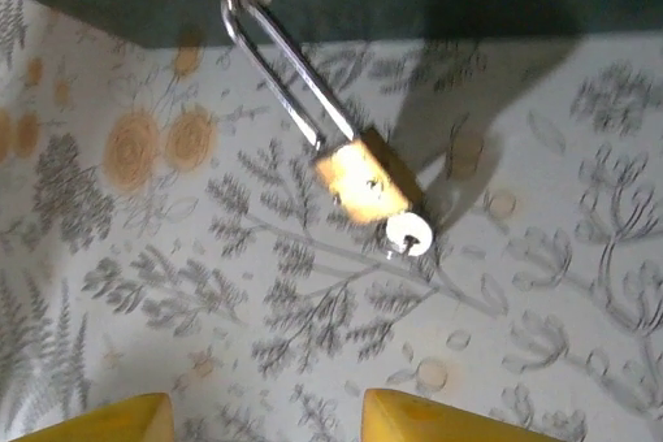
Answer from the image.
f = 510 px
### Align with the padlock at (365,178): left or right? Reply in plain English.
With respect to the fingers, the padlock at (365,178) is located on the right.

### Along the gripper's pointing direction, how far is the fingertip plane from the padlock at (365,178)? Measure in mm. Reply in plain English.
In the gripper's forward direction, the gap from the tips to the padlock at (365,178) measures 68 mm.

